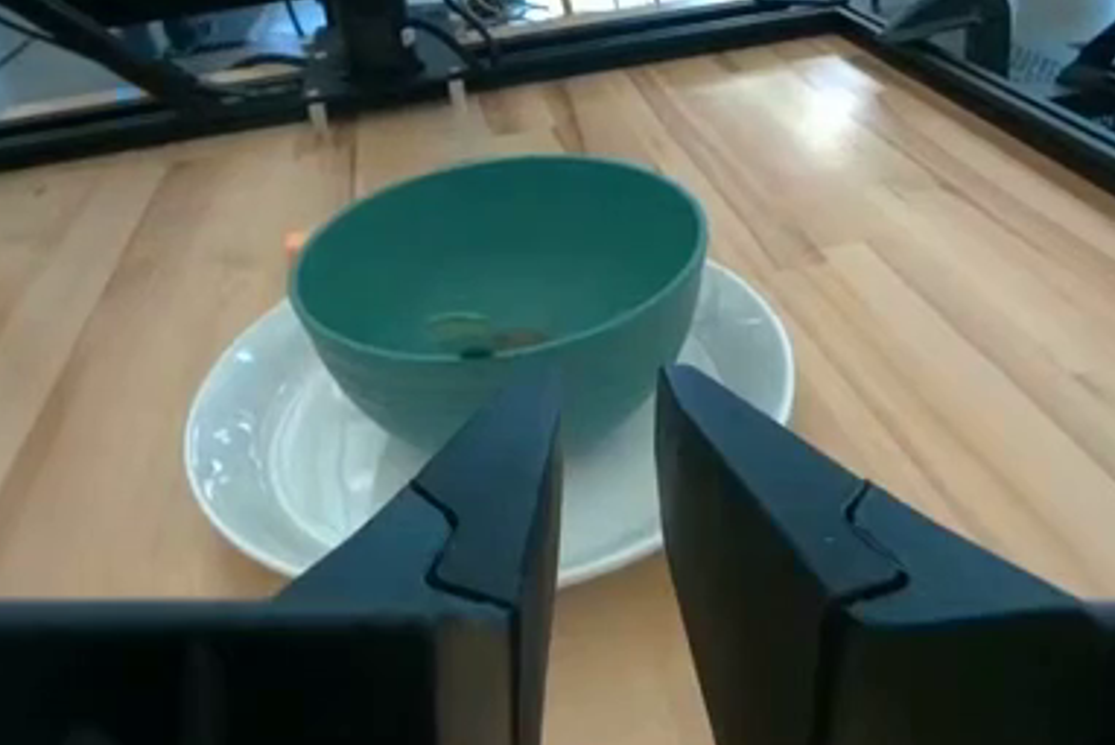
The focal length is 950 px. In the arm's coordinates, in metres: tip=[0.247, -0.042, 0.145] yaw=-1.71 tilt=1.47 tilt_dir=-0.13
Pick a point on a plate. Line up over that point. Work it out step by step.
Plate: at (293, 463)
Spot straight below the gripper: below the picture
Error right in the picture ≈ -0.120 m
Error up in the picture ≈ 0.191 m
Picture right, in the arm's axes = (cos(yaw), sin(yaw)) = (cos(-1.71), sin(-1.71)) = (-0.139, -0.990)
Picture up, in the arm's axes = (-sin(yaw), cos(yaw)) = (0.990, -0.139)
Move = error right × picture right + error up × picture up = -0.120 × (-0.139, -0.990) + 0.191 × (0.990, -0.139) = (0.206, 0.092) m
Goal = tip + move = (0.247, -0.042) + (0.206, 0.092) = (0.453, 0.050) m
Distance to move = √(0.206² + 0.092²) = 0.226 m
Lined up before the move (within 0.02 m)? 0.226 ≥ 0.02, so no
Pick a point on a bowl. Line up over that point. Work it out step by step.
Bowl: at (509, 273)
Spot straight below the gripper: below the picture
Error right in the picture ≈ -0.036 m
Error up in the picture ≈ 0.271 m
Picture right, in the arm's axes = (cos(yaw), sin(yaw)) = (cos(-1.71), sin(-1.71)) = (-0.139, -0.990)
Picture up, in the arm's axes = (-sin(yaw), cos(yaw)) = (0.990, -0.139)
Move = error right × picture right + error up × picture up = -0.036 × (-0.139, -0.990) + 0.271 × (0.990, -0.139) = (0.273, -0.002) m
Goal = tip + move = (0.247, -0.042) + (0.273, -0.002) = (0.520, -0.044) m
Distance to move = √(0.273² + (-0.002)²) = 0.273 m
Lined up before the move (within 0.02 m)? 0.273 ≥ 0.02, so no
